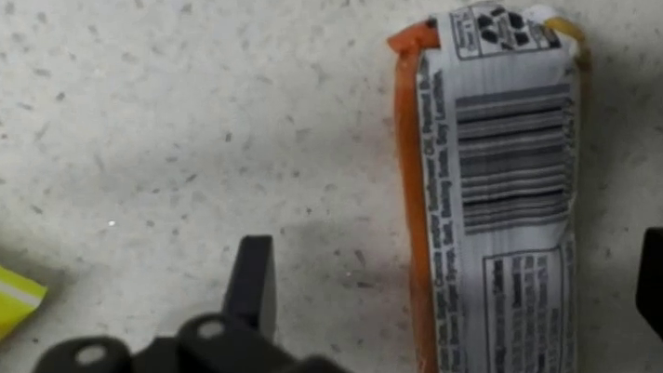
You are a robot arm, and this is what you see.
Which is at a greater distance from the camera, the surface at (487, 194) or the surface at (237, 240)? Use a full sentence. Comparing the surface at (487, 194) with the surface at (237, 240), the object at greater depth is the surface at (237, 240).
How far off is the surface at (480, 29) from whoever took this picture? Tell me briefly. The surface at (480, 29) sits 5.7 inches from the camera.
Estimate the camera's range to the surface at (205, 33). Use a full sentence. Along the camera's viewing axis, the surface at (205, 33) is 6.3 inches out.
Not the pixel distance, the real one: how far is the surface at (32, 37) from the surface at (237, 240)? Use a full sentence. The surface at (32, 37) and the surface at (237, 240) sit about 2.8 inches from each other.
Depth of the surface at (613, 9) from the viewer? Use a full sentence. Seen from the camera, the surface at (613, 9) lies at a depth of 6.4 inches.
